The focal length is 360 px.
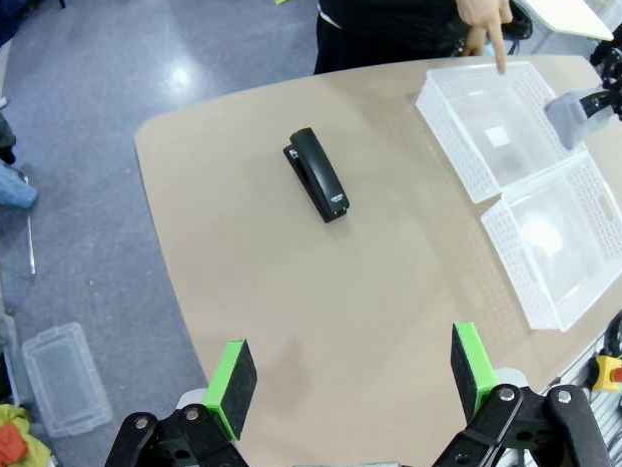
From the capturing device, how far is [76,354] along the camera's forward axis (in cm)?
112.1

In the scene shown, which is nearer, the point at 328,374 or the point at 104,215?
the point at 328,374

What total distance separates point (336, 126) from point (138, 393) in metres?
1.176

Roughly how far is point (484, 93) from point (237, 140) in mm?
462

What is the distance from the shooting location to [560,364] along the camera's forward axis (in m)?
0.463

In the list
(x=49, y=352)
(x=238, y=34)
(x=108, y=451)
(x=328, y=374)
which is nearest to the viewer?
(x=328, y=374)

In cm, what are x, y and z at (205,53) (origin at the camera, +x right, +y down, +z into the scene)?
(-54.1, -92.2, 165.7)

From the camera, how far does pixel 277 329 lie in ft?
1.370

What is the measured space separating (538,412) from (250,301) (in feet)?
1.211

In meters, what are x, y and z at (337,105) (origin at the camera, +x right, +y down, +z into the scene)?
(0.039, -0.195, 0.532)

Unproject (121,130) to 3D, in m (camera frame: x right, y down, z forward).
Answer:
(-0.864, -0.470, 1.461)

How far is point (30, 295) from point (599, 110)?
5.902 ft

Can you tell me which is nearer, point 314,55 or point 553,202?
point 553,202

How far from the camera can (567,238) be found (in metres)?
0.538

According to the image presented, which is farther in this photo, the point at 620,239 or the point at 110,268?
the point at 110,268

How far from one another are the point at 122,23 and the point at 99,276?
1.474 m

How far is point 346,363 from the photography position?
41.8 centimetres

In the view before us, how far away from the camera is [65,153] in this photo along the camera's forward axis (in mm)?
1388

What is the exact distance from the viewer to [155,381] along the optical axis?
1170mm

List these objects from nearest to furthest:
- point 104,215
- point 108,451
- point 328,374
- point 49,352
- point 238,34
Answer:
point 328,374 < point 108,451 < point 49,352 < point 104,215 < point 238,34

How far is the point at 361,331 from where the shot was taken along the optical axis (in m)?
0.433

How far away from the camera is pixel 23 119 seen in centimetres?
139.9

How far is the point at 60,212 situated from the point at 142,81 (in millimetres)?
748
